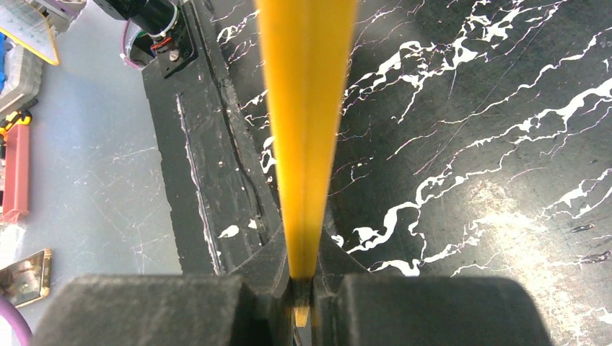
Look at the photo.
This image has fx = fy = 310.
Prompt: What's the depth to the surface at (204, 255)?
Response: 0.379 m

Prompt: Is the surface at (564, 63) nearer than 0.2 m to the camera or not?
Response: no

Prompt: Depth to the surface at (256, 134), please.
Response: 0.388 m

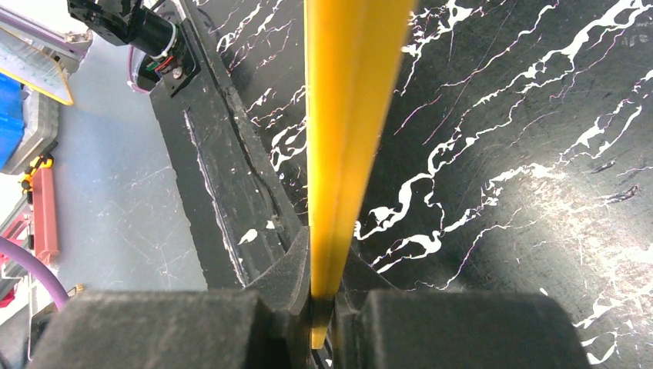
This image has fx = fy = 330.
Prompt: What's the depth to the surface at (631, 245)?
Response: 0.211 m

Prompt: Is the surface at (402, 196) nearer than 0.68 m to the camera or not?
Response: yes

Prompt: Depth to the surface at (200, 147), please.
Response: 0.459 m

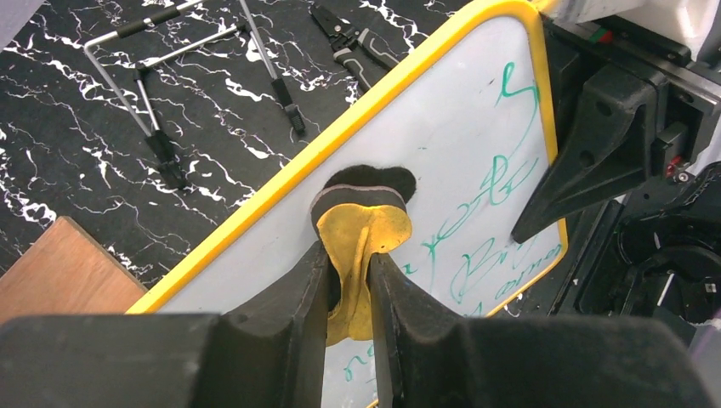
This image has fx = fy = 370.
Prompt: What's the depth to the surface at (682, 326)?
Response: 0.381 m

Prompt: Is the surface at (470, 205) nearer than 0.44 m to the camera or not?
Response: yes

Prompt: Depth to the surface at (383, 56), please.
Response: 0.441 m

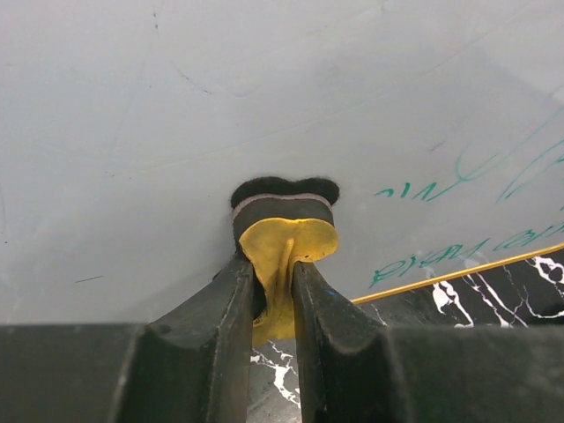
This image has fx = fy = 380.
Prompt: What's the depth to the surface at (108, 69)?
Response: 0.088 m

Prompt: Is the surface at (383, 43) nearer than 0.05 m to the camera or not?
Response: no

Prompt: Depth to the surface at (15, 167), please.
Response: 0.101 m

